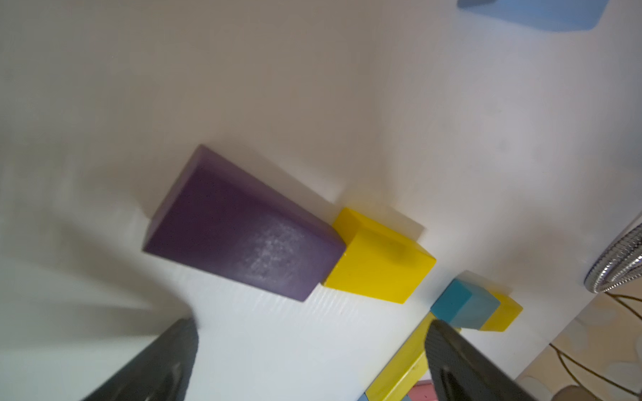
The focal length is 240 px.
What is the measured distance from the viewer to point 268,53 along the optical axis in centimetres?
6.4

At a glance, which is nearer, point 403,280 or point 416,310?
point 403,280

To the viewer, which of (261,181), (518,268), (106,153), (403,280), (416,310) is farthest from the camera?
(518,268)

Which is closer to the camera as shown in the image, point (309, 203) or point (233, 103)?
point (233, 103)

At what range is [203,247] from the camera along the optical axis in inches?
2.68

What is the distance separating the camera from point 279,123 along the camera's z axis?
0.074 m

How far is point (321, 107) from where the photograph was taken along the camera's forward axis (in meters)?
0.077

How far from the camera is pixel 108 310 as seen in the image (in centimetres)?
7.8

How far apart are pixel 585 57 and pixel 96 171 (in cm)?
20.6

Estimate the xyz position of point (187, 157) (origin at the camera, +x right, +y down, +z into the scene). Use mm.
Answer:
(-39, -12, 68)

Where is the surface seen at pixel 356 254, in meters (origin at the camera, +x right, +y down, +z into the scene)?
(0.014, 0.020, 0.097)

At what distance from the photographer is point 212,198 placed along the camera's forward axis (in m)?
0.063

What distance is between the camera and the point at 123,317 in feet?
0.268

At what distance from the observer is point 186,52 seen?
57 mm

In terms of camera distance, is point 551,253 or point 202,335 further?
point 551,253

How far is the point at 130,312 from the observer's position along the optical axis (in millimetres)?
82

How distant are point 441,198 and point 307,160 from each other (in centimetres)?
7.9

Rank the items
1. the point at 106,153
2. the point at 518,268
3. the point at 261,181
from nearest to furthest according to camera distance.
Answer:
the point at 106,153 → the point at 261,181 → the point at 518,268

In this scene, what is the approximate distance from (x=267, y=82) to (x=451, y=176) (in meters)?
0.098

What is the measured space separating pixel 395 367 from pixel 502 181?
0.152m

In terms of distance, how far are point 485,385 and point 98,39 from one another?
12.3cm

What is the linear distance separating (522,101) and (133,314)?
7.27 inches

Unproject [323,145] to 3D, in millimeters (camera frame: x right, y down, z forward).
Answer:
(1, -18, 84)
